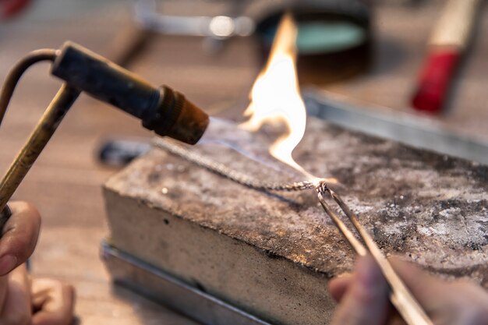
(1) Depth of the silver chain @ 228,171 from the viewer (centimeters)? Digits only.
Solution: 52.8
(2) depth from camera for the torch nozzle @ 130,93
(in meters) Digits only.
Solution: 0.417
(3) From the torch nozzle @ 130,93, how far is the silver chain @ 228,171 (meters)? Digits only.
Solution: 0.125
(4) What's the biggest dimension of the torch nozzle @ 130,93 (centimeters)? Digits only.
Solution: 7.9
